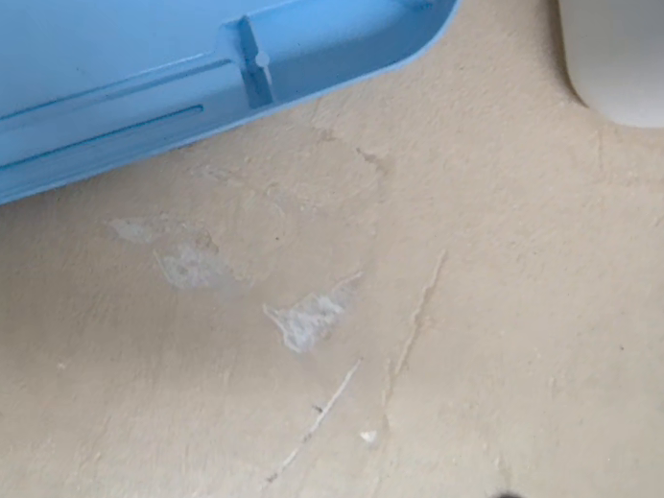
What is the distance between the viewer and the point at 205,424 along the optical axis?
176mm

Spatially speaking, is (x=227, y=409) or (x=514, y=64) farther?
(x=514, y=64)

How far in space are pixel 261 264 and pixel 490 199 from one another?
0.074 metres

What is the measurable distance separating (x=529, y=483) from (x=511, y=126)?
0.321 feet

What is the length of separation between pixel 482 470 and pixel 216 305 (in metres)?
0.089

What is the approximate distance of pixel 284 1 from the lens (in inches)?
7.01

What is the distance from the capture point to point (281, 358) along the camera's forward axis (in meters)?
0.185

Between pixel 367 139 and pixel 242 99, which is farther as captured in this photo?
pixel 367 139

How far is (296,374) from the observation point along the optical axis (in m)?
0.186

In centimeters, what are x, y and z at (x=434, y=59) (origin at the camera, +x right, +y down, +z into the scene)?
(2.9, -5.5, 20.4)

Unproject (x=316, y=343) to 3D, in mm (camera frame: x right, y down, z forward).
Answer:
(-7, 24, 189)

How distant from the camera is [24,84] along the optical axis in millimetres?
151

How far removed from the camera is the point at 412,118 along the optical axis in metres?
0.200

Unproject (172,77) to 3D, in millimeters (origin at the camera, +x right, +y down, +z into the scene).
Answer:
(-44, -44, 166)

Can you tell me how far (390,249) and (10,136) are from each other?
0.111 meters

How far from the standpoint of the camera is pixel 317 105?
189mm

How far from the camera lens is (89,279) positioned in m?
0.164

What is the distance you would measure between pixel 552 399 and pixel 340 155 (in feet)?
0.303

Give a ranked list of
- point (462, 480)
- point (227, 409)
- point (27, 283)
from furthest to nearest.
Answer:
1. point (462, 480)
2. point (227, 409)
3. point (27, 283)

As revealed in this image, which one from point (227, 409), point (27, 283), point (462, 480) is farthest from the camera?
point (462, 480)

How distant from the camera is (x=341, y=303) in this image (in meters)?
0.191

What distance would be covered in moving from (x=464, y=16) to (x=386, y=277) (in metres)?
0.080

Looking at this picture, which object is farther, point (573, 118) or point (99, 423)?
point (573, 118)
